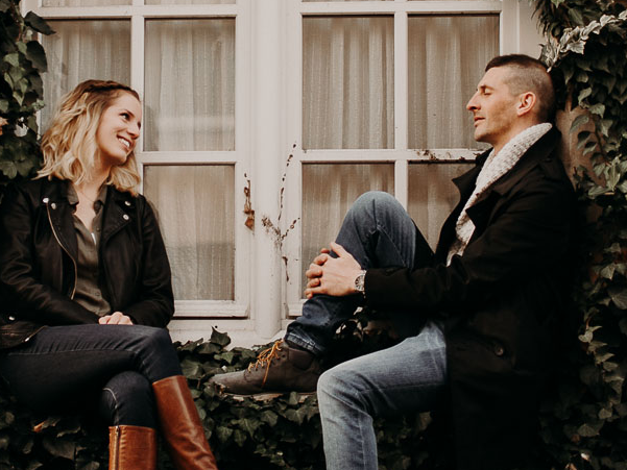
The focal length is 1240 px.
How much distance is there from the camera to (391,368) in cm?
382

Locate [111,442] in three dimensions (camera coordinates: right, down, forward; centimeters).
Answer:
(-61, 62, 376)

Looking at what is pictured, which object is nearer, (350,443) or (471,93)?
(350,443)

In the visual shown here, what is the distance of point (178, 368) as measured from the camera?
386 cm

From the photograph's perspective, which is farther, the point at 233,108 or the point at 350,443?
the point at 233,108

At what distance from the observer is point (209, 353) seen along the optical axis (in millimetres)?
4280

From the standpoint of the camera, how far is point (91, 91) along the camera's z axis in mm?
4167

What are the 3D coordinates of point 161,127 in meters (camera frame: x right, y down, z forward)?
(-0.56, -0.39, 4.53)

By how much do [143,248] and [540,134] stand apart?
4.46ft

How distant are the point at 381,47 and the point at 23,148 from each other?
1.34m

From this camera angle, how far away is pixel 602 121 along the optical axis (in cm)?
410

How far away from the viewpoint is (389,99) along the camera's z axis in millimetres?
4522

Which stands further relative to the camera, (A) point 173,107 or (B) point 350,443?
(A) point 173,107

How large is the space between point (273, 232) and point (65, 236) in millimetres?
773

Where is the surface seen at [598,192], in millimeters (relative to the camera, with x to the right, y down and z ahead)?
(892, -139, 4006)

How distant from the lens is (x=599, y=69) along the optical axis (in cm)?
410

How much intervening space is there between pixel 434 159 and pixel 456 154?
0.08 metres

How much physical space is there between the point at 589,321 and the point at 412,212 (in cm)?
78

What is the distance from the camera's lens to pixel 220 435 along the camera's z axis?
4000mm

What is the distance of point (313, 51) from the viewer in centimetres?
452

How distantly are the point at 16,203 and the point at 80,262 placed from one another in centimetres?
29
